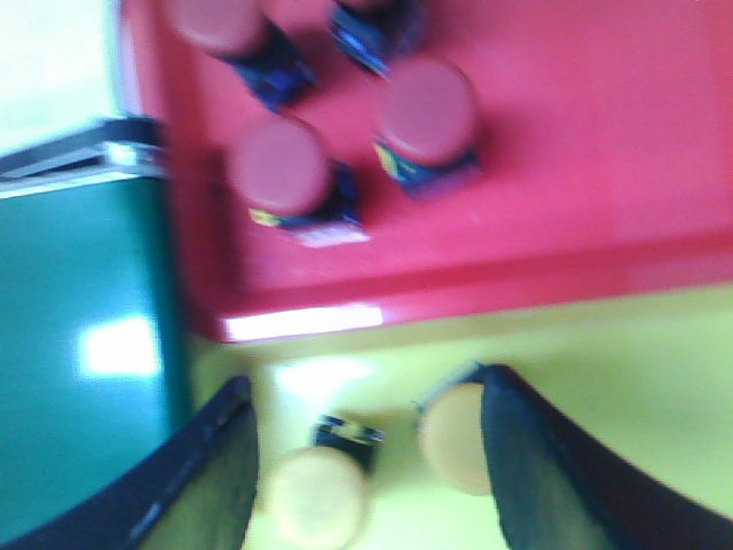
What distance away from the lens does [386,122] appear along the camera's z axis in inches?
8.29

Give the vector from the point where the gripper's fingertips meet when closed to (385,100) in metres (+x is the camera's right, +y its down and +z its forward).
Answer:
(0.005, -0.092, 0.094)

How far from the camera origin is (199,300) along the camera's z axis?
0.845 feet

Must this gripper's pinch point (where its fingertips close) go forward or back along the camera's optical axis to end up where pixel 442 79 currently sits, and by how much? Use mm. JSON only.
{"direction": "forward", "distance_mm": 90}

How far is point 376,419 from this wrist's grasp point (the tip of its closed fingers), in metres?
0.17

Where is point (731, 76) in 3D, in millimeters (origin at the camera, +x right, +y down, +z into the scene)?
(175, -88, 269)

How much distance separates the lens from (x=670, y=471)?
26.1cm

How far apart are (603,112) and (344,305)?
0.16 meters

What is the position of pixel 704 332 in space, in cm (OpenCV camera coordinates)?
(15.8, 3.3, 26.4)

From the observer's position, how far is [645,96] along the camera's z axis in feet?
0.90

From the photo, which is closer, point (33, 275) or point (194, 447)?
point (194, 447)

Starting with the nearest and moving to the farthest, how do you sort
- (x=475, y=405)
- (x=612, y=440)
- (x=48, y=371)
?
(x=475, y=405) < (x=48, y=371) < (x=612, y=440)

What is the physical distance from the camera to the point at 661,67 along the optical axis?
0.900 feet

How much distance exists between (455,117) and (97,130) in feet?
0.47

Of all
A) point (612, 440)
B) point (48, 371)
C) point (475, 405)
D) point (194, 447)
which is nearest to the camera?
point (194, 447)

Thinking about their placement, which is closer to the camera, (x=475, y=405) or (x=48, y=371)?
(x=475, y=405)

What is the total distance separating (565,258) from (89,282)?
8.18 inches

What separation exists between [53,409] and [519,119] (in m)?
0.24

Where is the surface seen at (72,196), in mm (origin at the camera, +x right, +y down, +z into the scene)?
(-117, -26, 230)

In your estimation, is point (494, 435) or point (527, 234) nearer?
point (494, 435)

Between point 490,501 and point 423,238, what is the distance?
0.427 feet

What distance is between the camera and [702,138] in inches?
10.58

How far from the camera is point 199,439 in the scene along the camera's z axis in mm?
88

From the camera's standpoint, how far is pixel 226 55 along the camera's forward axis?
22.6 cm

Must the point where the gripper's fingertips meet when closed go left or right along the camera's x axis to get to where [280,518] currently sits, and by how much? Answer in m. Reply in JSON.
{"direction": "left", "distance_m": 0.033}

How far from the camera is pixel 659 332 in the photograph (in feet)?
0.87

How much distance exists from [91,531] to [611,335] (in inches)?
9.92
